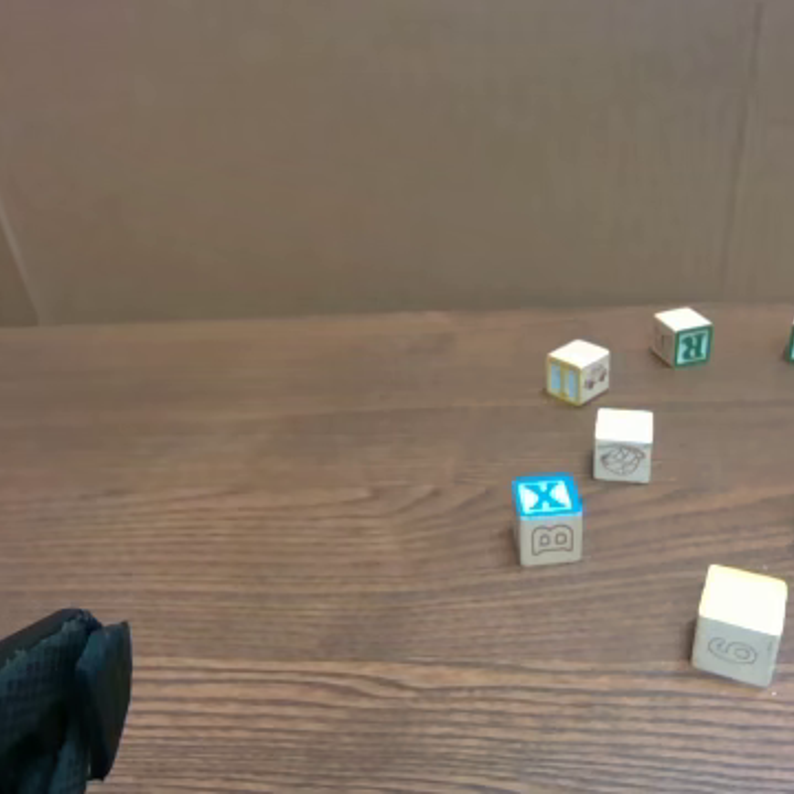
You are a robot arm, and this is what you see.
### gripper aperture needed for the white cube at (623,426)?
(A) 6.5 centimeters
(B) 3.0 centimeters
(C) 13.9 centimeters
(B) 3.0 centimeters

